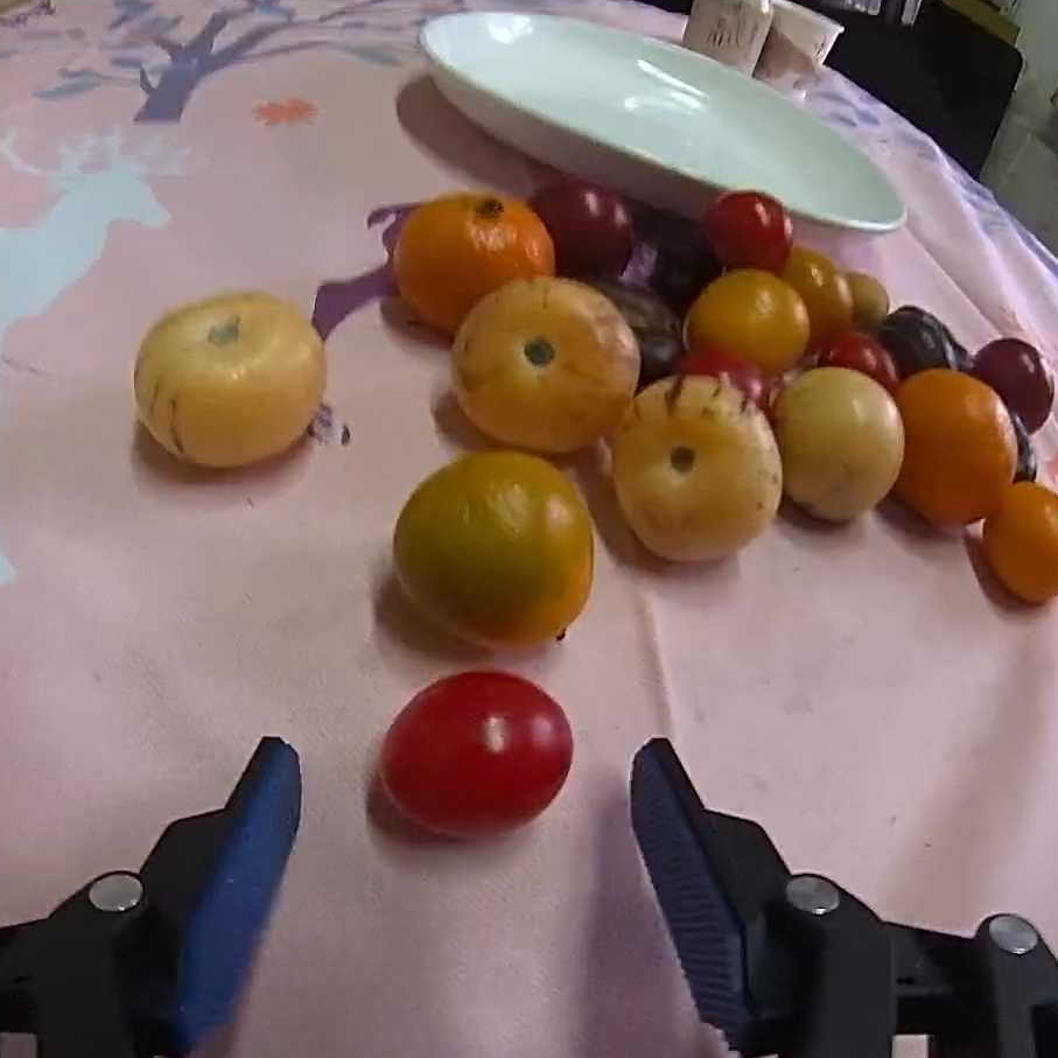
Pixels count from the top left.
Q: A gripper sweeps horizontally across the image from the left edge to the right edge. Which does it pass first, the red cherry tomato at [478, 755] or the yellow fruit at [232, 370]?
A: the yellow fruit
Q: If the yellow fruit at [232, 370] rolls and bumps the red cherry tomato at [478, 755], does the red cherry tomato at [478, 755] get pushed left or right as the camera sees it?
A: right
